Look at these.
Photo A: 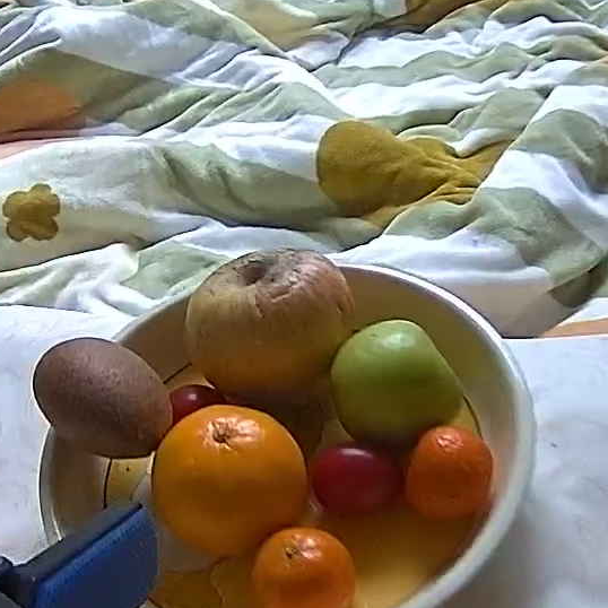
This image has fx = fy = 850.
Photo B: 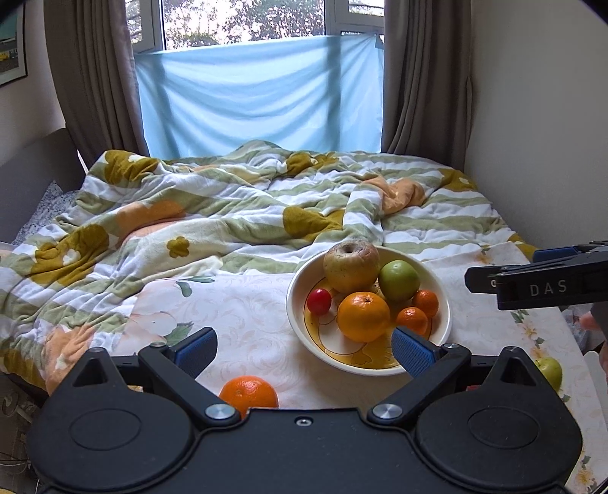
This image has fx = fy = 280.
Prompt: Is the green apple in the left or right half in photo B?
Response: right

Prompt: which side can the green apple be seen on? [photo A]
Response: right

